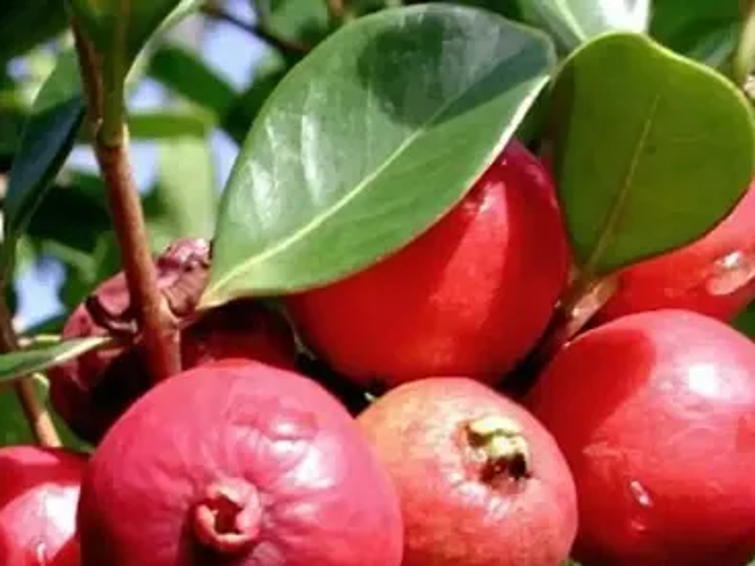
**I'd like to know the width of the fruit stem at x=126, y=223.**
0.1 in

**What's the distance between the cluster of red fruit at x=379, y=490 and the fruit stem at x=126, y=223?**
1.5 in

